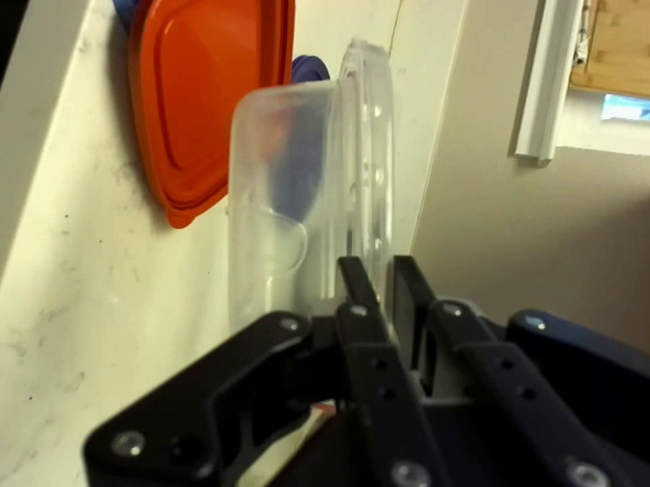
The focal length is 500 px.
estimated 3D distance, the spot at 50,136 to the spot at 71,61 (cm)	4
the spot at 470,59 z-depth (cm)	80
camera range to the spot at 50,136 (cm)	23
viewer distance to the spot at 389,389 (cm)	9
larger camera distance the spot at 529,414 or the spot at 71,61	spot at 71,61
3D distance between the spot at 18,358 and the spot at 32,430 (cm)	4
